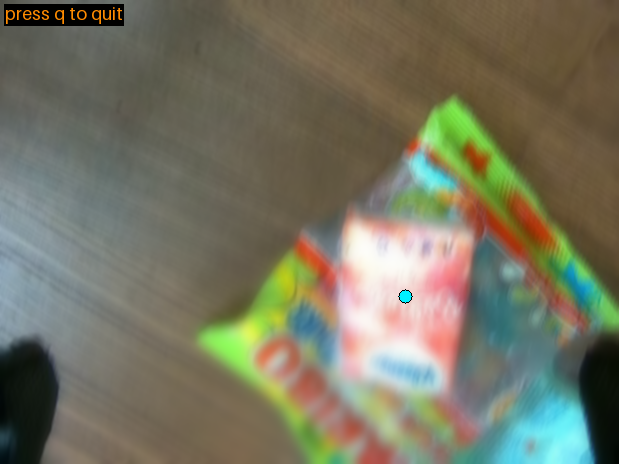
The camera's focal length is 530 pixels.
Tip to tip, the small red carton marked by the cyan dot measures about 0.073 metres.
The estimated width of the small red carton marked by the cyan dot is 0.051 metres.
